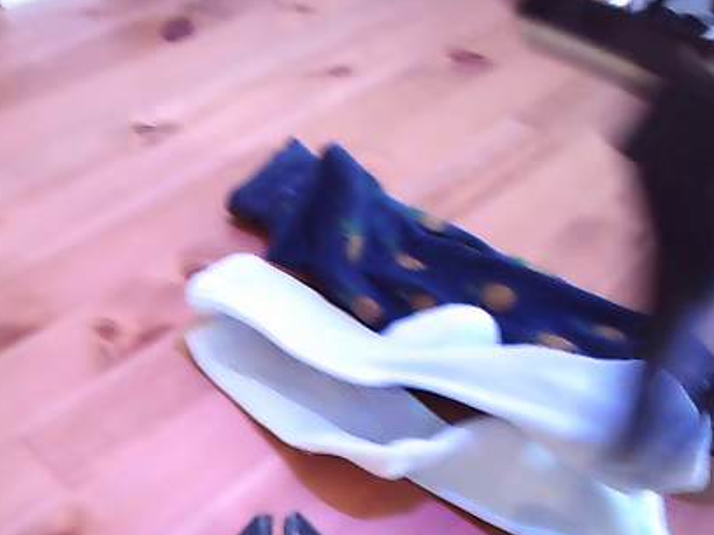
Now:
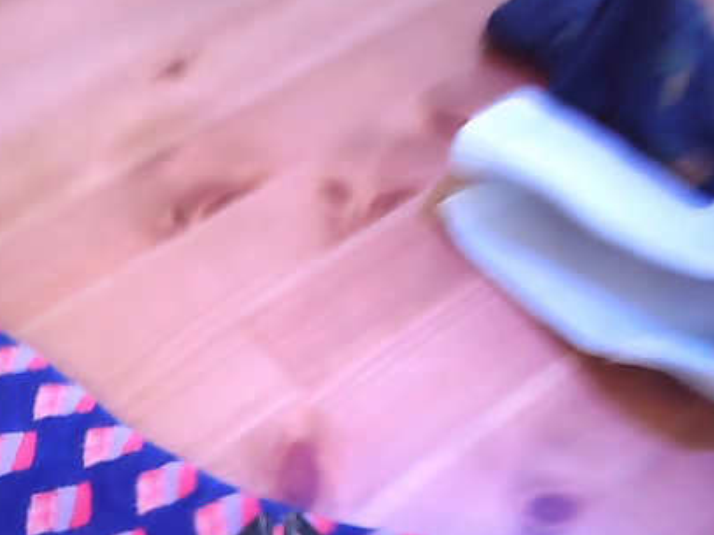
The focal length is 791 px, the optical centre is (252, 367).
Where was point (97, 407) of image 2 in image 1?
out of view
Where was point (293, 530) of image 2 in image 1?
on the gripper
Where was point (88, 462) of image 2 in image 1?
out of view
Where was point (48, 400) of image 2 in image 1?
out of view
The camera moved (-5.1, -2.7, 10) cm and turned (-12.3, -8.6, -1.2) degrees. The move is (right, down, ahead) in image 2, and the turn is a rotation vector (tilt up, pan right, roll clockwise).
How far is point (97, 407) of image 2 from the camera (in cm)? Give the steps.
Same point in image 1: out of view, so can't triangulate
Depth ≈ 25.8 cm
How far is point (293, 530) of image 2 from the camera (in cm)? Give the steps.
Same point in image 1: it moves with the camera, so can't triangulate
Depth ≈ 12.3 cm
